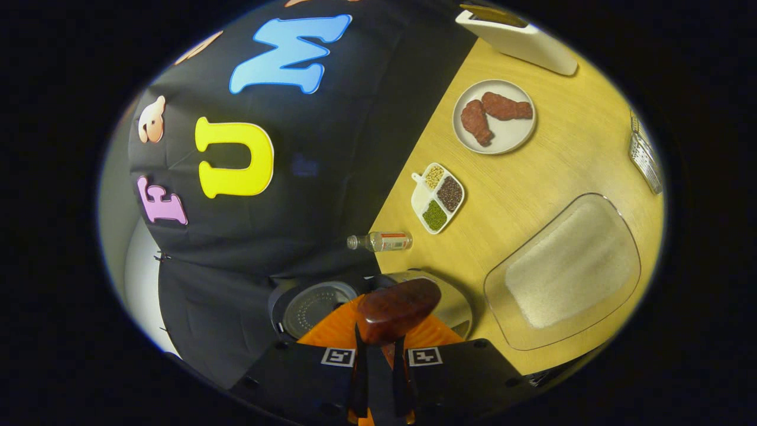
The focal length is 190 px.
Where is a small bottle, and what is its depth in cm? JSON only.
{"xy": [381, 241], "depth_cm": 52.9}
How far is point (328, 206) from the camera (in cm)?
70.1
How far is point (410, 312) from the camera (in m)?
0.07
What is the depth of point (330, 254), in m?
0.85
